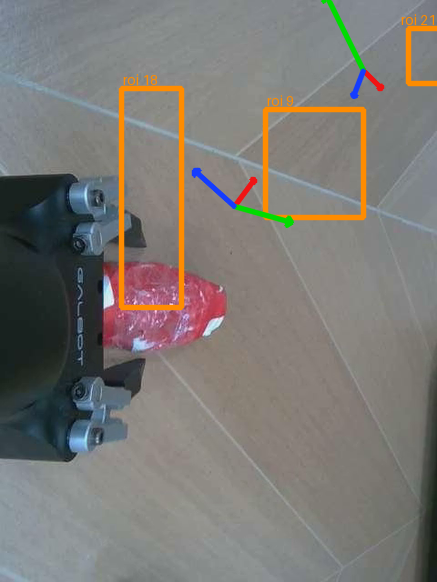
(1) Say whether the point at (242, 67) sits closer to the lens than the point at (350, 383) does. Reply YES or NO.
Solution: YES.
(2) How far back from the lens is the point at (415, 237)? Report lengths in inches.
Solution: Its depth is about 14.9 in.
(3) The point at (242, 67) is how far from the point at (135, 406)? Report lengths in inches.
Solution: Straight line: 9.6 in.
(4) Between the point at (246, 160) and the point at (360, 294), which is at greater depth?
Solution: The point at (360, 294) is further away.
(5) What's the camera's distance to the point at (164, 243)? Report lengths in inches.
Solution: Its depth is about 8.9 in.
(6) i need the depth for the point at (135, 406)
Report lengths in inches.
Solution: About 9.1 in.
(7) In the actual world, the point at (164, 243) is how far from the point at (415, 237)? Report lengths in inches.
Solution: Roughly 11.4 in in a straight line.
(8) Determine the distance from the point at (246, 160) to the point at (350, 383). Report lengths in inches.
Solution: That's roughly 8.8 in.
